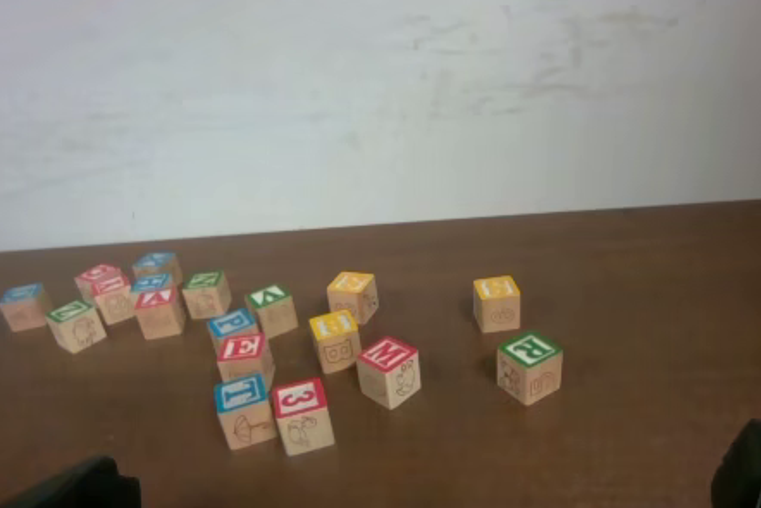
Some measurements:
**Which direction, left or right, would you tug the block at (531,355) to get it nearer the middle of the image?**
Left.

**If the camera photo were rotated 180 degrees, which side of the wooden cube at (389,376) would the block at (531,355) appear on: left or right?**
Left.

